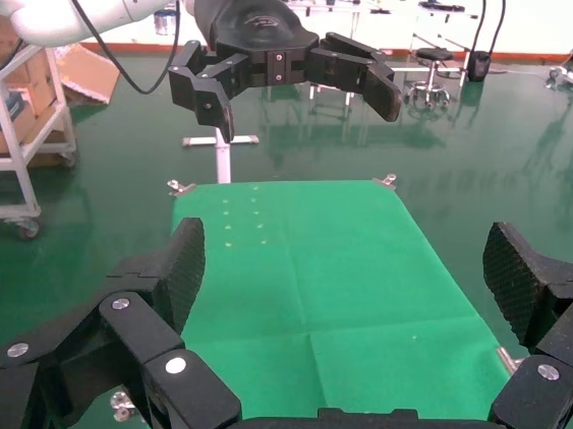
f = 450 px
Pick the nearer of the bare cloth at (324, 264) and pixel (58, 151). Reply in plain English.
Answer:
Of the bare cloth at (324, 264) and pixel (58, 151), the shallower in depth is the bare cloth at (324, 264).
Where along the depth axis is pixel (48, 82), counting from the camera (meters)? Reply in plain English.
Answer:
In camera coordinates, pixel (48, 82) has a depth of 2.41 m.
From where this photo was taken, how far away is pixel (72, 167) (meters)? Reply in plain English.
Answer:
Measured from the camera, pixel (72, 167) is 2.58 m away.
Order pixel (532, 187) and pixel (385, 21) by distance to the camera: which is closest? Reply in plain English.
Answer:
Between pixel (532, 187) and pixel (385, 21), the lens is nearest to pixel (532, 187).
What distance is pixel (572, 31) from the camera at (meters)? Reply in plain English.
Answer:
The range from the camera to pixel (572, 31) is 4.21 m.
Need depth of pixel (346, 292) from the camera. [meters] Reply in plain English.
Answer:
In this image, the depth of pixel (346, 292) is roughly 0.91 m.
